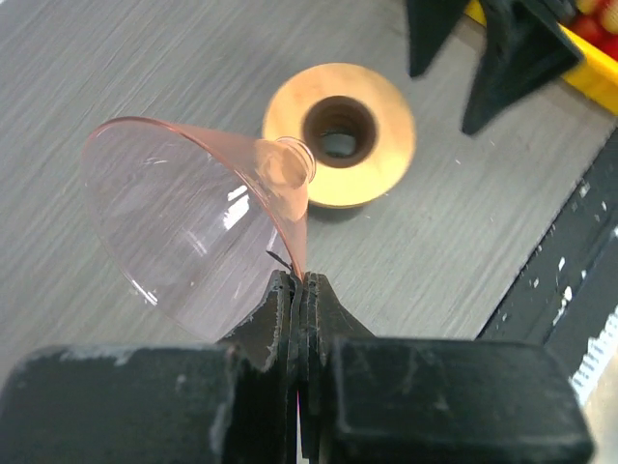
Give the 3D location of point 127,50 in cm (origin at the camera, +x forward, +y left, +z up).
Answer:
(46.3, 22.4, 22.6)

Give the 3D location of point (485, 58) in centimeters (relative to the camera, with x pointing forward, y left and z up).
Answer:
(22.5, -10.5, 10.5)

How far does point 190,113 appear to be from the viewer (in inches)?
17.73

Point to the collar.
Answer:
(338, 136)

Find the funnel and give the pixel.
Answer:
[192, 222]

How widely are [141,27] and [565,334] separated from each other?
616 millimetres

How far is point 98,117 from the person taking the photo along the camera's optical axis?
0.449 m

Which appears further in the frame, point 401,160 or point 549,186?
point 549,186

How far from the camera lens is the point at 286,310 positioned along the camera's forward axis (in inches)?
3.99

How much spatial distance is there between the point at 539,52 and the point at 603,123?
1.035 ft

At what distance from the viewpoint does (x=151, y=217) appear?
0.184 metres

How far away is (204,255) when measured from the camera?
0.640 ft

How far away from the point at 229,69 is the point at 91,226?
9.70 inches

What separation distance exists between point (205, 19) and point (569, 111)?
18.19 inches

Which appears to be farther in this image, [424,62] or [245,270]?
[424,62]

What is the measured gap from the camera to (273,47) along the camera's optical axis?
0.465 metres

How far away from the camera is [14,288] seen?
1.366 ft

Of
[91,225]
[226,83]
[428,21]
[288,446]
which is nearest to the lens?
[288,446]

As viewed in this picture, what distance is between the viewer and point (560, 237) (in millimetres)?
431
